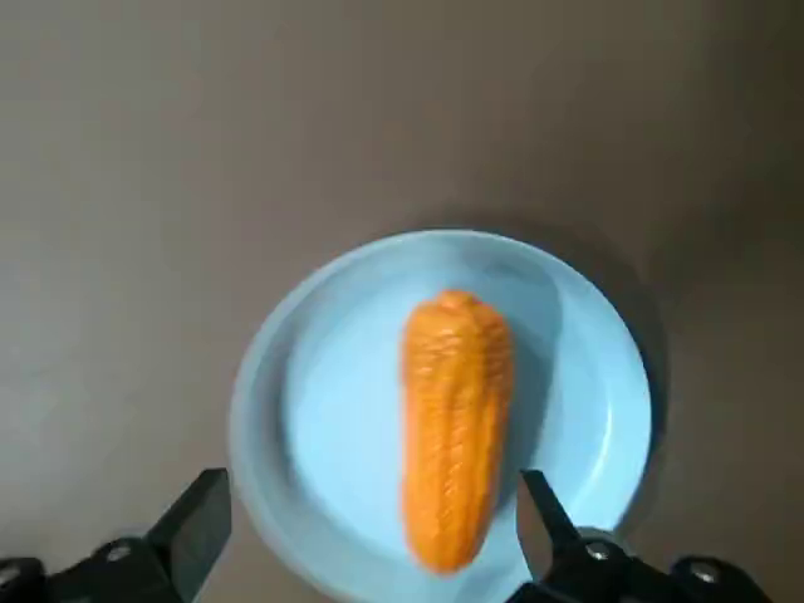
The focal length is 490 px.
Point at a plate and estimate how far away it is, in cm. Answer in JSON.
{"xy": [591, 390], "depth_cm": 21.8}
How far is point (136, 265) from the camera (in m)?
0.204
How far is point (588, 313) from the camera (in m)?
0.204
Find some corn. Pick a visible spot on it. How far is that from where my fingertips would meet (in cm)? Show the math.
Where the fingertips would meet: at (377, 474), depth ≈ 15.6 cm
Corn: at (455, 427), depth ≈ 17.8 cm
Forward = object depth − fingertip depth = 17.8 − 15.6 = 2.2 cm
Right of the fingertips ≈ 2.7 cm
Down from the fingertips ≈ -0.9 cm
Distance = √(forward² + right² + down²) = √(2.2² + 2.7² + (-0.9)²) = 3.6 cm
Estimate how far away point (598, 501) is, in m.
0.224
